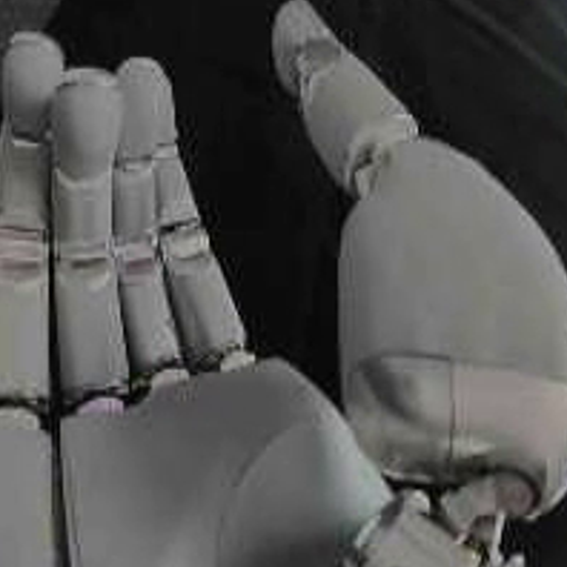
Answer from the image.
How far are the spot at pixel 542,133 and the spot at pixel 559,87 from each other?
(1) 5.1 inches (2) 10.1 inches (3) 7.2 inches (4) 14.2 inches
(2) 10.1 inches
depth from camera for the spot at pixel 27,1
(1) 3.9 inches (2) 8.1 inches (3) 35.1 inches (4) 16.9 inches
(2) 8.1 inches
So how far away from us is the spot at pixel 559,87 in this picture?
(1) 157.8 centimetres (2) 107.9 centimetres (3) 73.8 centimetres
(2) 107.9 centimetres
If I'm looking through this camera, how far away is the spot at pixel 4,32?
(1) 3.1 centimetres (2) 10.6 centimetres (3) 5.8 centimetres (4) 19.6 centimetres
(4) 19.6 centimetres
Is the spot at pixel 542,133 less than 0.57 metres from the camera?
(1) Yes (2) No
(2) No
